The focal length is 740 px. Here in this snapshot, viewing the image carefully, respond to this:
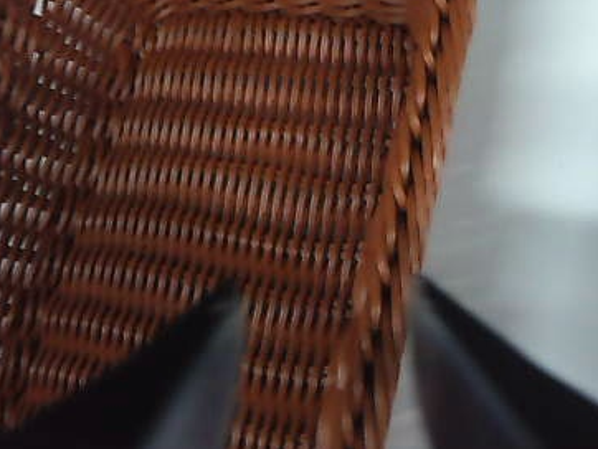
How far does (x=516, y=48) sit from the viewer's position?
27.5 cm

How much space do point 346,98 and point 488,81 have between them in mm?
55

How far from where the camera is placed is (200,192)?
29.9cm

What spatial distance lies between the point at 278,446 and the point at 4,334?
0.116m

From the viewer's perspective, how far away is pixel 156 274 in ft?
0.974

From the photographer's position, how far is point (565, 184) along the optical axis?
0.846ft

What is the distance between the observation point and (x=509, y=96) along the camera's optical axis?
27.2 centimetres

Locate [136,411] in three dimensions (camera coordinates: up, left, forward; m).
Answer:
(-0.021, 0.018, 0.088)

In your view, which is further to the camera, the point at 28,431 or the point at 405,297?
the point at 405,297

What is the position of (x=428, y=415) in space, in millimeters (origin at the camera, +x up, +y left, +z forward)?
(-30, -20, 120)

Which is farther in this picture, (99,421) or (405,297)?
(405,297)

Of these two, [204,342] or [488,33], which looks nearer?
[204,342]

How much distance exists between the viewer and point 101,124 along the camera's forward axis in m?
0.324

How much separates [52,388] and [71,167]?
0.088 meters

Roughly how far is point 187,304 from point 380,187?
8.6cm

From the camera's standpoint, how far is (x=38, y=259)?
307 mm

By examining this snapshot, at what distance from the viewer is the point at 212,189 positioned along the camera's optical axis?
0.298 meters

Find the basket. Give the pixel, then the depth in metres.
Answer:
[199, 106], 0.311 metres
